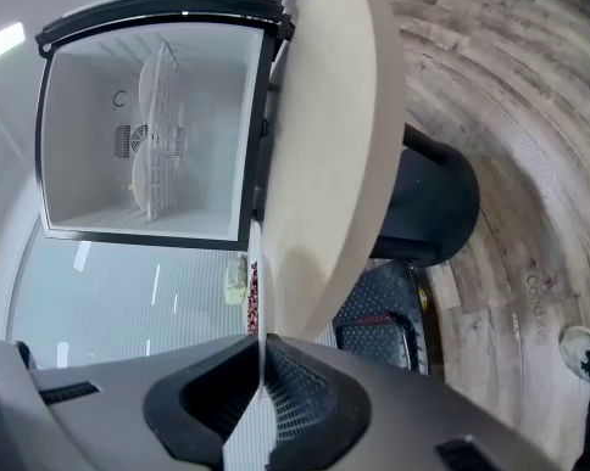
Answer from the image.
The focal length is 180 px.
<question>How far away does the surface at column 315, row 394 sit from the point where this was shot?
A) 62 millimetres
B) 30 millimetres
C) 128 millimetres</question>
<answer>A</answer>
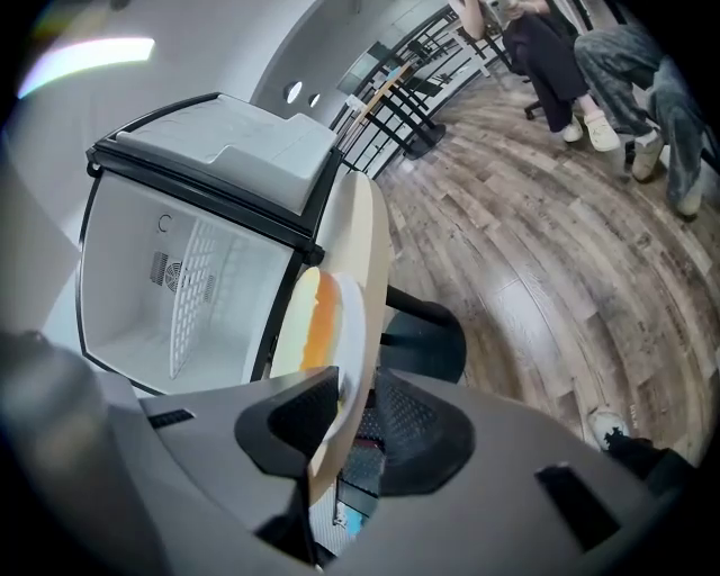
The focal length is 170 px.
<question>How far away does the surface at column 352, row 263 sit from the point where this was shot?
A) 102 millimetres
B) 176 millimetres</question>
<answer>B</answer>
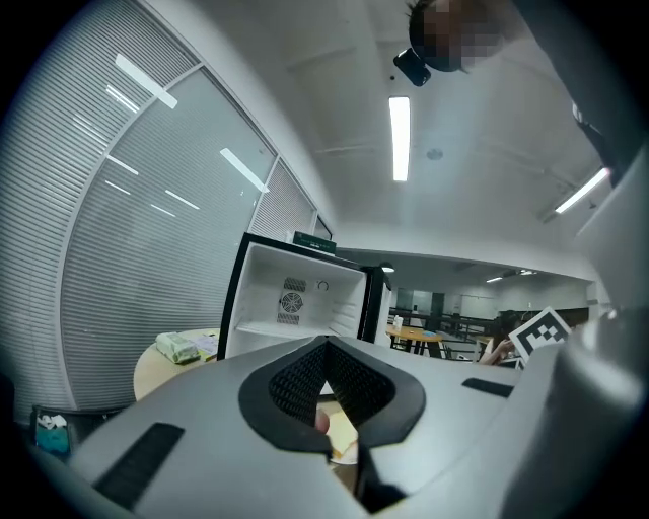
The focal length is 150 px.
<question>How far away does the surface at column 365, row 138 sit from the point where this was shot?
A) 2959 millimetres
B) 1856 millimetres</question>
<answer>B</answer>
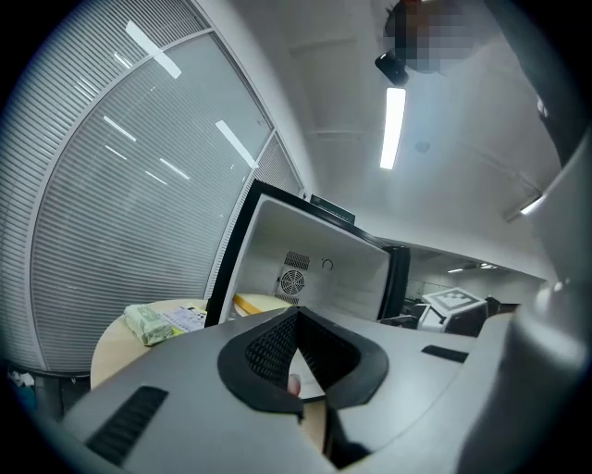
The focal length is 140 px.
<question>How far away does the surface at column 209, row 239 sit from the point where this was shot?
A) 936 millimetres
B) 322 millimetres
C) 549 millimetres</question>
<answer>A</answer>
